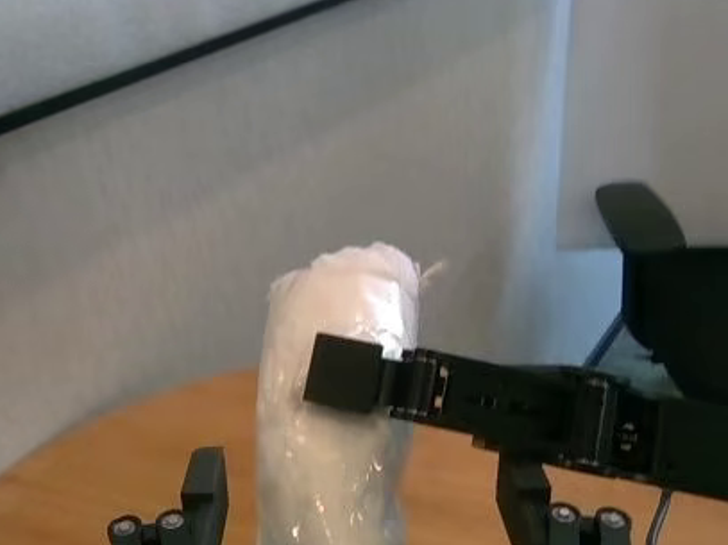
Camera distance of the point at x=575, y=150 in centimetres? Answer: 116.2 cm.
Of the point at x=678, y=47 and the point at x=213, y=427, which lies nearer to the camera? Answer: The point at x=213, y=427.
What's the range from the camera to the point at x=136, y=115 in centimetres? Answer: 53.9 cm.
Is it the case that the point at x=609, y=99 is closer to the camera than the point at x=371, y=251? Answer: Nope.
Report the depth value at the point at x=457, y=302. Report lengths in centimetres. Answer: 106.1 cm.
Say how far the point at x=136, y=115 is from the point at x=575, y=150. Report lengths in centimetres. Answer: 81.5 cm.
